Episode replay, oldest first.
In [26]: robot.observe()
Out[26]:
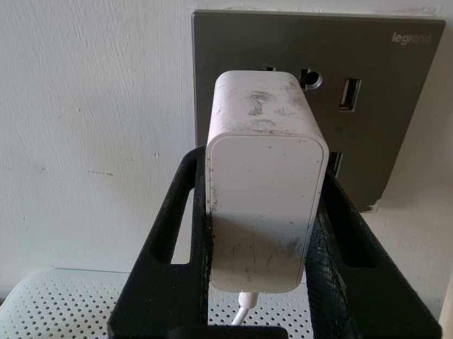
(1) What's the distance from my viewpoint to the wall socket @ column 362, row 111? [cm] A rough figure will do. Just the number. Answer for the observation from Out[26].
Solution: 15
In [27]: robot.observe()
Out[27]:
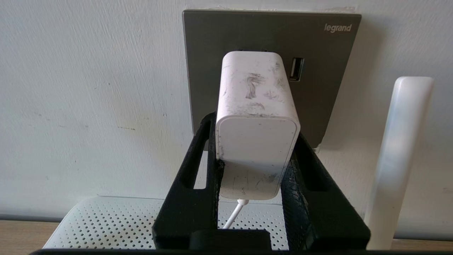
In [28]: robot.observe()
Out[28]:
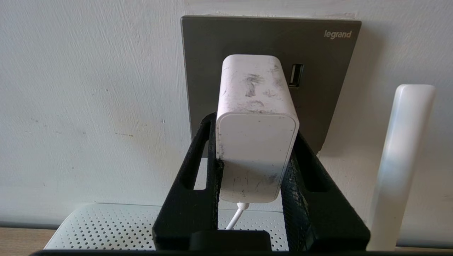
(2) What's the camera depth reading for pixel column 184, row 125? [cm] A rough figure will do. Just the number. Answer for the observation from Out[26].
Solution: 17
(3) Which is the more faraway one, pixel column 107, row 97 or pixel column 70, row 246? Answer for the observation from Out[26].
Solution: pixel column 70, row 246
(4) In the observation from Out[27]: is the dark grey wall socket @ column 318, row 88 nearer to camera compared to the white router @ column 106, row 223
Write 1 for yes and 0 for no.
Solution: 1
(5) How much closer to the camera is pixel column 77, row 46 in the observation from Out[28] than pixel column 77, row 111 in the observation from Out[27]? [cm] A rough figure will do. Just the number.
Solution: 3
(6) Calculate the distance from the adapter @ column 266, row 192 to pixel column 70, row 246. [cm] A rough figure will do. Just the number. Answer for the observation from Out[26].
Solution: 17
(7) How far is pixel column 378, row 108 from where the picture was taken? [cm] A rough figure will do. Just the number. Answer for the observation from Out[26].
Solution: 15
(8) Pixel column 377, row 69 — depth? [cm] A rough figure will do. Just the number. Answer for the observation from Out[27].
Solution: 14
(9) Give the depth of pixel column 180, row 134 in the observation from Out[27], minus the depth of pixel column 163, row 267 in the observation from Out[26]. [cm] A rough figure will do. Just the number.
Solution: 10
